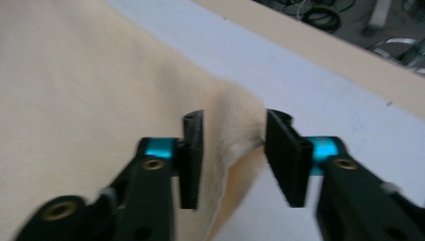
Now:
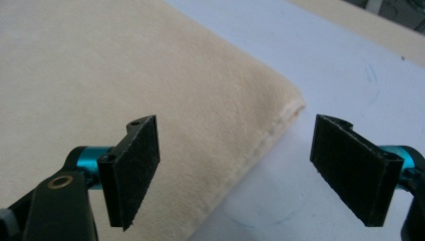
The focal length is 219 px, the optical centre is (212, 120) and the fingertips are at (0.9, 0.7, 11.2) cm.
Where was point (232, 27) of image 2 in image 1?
[222, 73]
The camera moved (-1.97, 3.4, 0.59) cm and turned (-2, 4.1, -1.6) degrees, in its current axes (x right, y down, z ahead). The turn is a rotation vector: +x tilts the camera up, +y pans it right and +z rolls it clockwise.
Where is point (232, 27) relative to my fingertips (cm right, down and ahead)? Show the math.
In image 1: (222, 73)
Lens distortion: small
With the camera's turn undone = (222, 73) rotated by (2, -4.1, 1.6) degrees = (208, 65)
Disparity in y = 65 − 27 = 38 px
Pixels from centre = 65 − 120 = -55 px
Depth = (focal length × move down − pixels from centre × move ahead) / disparity = (219 × 3.4 − (-55) × 0.59) / 38 = (744.6 − (-32.45)) / 38 = 777.05 / 38 = 20.4 cm
Right of the camera = (x − centre x) × depth / focal length = (232 − 212) × 20.4 / 219 = 1.9 cm
Down from the camera = (y − centre y) × depth / focal length = (27 − 120) × 20.4 / 219 = -8.7 cm
Offset = (right, down, depth) − fingertips = (1.9, -8.7, 20.4) − (0.9, 0.7, 11.2) = (1.0, -9.4, 9.2) cm
Would the fingertips close on that exact spot? no
